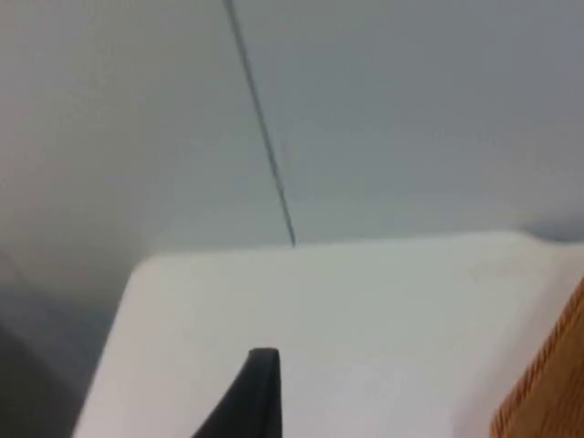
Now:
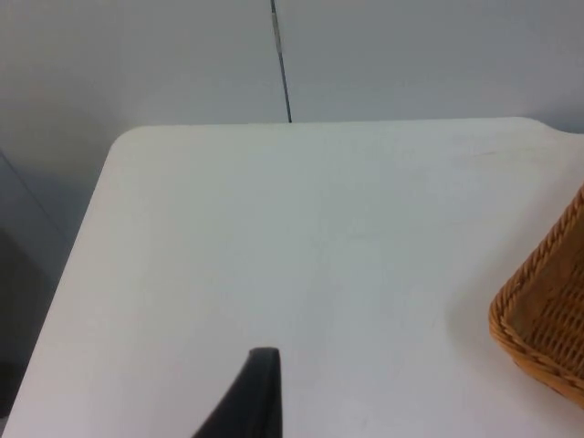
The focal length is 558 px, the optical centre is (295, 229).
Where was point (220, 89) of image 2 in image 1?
[228, 217]
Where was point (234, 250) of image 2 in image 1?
hidden
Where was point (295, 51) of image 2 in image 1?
[294, 183]
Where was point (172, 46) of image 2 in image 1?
[185, 186]
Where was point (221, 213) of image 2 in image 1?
[234, 334]
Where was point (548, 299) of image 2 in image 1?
[548, 411]
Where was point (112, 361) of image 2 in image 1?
out of view
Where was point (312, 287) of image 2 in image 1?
[323, 407]
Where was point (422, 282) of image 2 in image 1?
[427, 397]
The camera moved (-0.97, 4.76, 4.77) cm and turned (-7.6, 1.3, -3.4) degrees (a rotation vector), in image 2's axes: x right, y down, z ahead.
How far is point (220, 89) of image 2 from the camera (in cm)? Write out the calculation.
In image 1: (228, 217)
Lens distortion: small
Corrected for the turn = (228, 217) rotated by (7.6, -1.3, 3.4) degrees = (217, 138)
Shift in y = 138 - 89 = 49 px
Pixels from centre = 138 - 229 = -91 px
Depth = (focal length * move down - pixels from centre * move ahead) / shift = (558 * 4.76 - (-91) * 4.77) / 49 = (2656.08 - (-434.07)) / 49 = 3090.15 / 49 = 63.1 cm
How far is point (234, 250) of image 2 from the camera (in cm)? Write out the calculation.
In image 1: hidden, so can't triangulate
Depth ~ 57.0 cm
